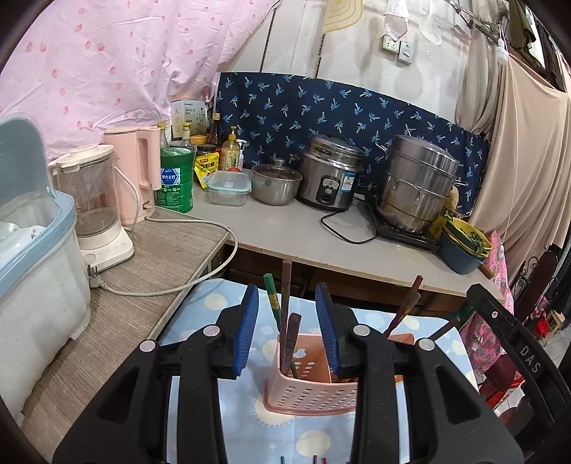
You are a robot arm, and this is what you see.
If something were placed exactly halfway between the stacked steel steamer at 416,182 and the grey worktop at 286,228, would it appear to the right of the stacked steel steamer at 416,182?
Options: no | yes
Answer: no
For the longest reach from an image edge to the pink kettle at 134,168, should the arm enter from the right or left edge?
Options: left | right
Answer: right
Starting from the centre of the picture, which direction leads away from the pink kettle at 134,168, left or right?
Options: right | left
Answer: right
If the stacked steel steamer at 416,182 tows the green bottle at 175,178 behind it, which way is the pair heading in the image, left or right?
Options: left | right
Answer: right
